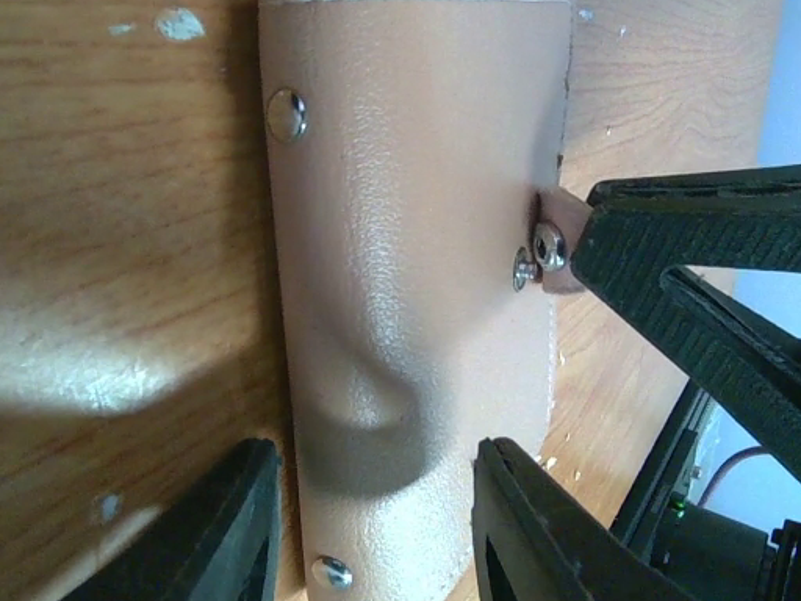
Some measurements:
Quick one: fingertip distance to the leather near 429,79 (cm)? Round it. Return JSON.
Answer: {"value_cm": 6}
